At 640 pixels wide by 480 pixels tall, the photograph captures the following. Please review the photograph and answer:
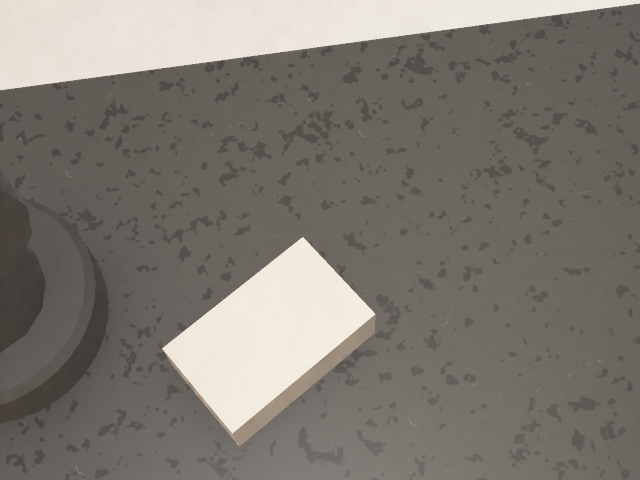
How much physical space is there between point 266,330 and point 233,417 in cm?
4.3

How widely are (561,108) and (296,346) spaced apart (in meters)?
0.20

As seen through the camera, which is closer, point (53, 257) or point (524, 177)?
point (53, 257)

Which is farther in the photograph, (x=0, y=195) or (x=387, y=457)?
(x=387, y=457)

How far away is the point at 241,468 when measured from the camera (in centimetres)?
46.3

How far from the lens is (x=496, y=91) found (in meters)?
0.54

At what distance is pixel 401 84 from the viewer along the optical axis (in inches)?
21.45

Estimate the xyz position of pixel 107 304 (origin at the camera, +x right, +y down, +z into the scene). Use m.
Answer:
(-0.105, 0.032, 0.492)

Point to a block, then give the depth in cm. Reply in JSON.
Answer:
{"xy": [271, 340], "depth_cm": 45.9}

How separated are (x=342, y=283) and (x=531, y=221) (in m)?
0.11

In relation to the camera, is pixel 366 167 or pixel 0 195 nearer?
pixel 0 195

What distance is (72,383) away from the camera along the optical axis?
475 millimetres

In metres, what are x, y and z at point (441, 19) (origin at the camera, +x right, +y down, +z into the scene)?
(0.162, -0.293, 1.319)

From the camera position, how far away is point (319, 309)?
46.4 cm

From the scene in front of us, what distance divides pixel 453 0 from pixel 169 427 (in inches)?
38.73

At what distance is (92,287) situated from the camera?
46.9 cm

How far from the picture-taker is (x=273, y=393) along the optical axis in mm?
449

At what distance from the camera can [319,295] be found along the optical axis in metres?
0.47
